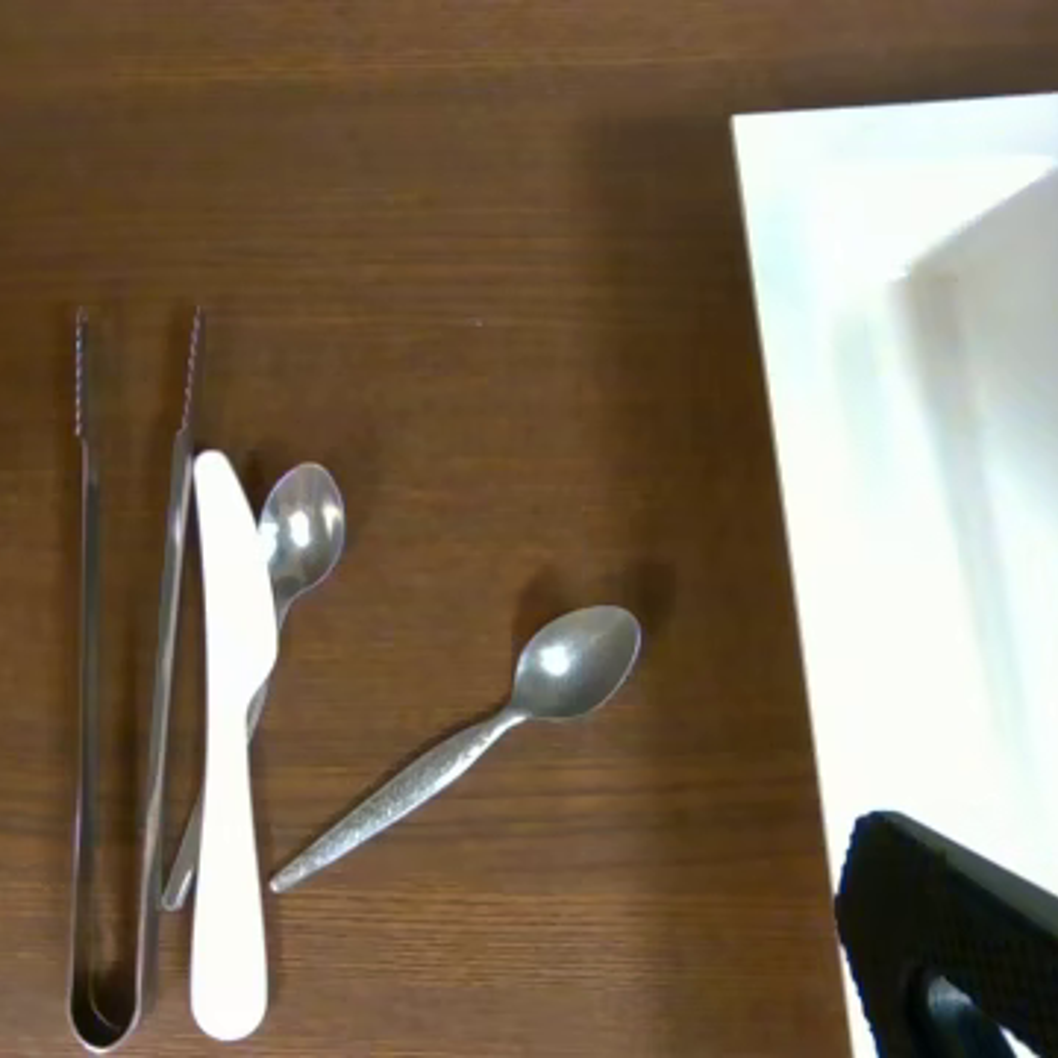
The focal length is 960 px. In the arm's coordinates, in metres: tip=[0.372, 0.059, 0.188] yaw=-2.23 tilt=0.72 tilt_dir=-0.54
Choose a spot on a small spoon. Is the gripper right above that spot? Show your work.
Small spoon: at (468, 745)
Where the gripper would land: (454, 812)
Offset right in the image ~ 0.004 m
Offset up in the image ~ 0.019 m
Image right, in the arm's axes = (cos(yaw), sin(yaw)) = (cos(-2.23), sin(-2.23)) = (-0.612, -0.790)
Image up, in the arm's axes = (-sin(yaw), cos(yaw)) = (0.790, -0.612)
Move = offset right * image right + offset up * image up = 0.004 * (-0.612, -0.790) + 0.019 * (0.790, -0.612) = (0.013, -0.015) m
Goal = tip + move = (0.372, 0.059) + (0.013, -0.015) = (0.385, 0.044) m
Length of the move = sqrt(0.013**2 + (-0.015)**2) = 0.01985 m
Lined up (within 0.02 m)? 0.01985 < 0.02, so yes
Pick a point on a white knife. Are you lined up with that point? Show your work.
White knife: at (224, 768)
Where the gripper would land: (454, 812)
Offset right in the image ~ -0.070 m
Offset up in the image ~ 0.012 m
Image right, in the arm's axes = (cos(yaw), sin(yaw)) = (cos(-2.23), sin(-2.23)) = (-0.612, -0.790)
Image up, in the arm's axes = (-sin(yaw), cos(yaw)) = (0.790, -0.612)
Move = offset right * image right + offset up * image up = -0.070 * (-0.612, -0.790) + 0.012 * (0.790, -0.612) = (0.052, 0.048) m
Goal = tip + move = (0.372, 0.059) + (0.052, 0.048) = (0.424, 0.107) m
Length of the move = sqrt(0.052**2 + 0.048**2) = 0.071 m
Lined up (within 0.02 m)? 0.071 >= 0.02, so no
